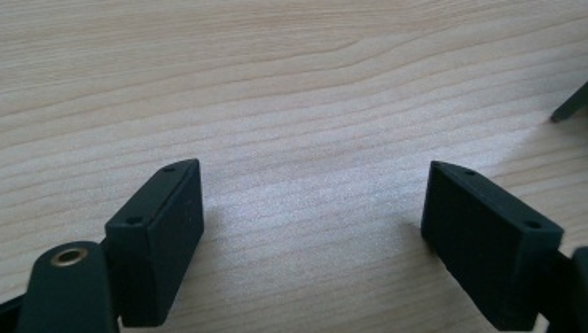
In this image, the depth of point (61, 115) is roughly 4.9 in.
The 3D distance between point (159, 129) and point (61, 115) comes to 1.5 in.
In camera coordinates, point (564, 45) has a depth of 6.0 in.
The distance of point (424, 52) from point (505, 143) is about 1.9 in.
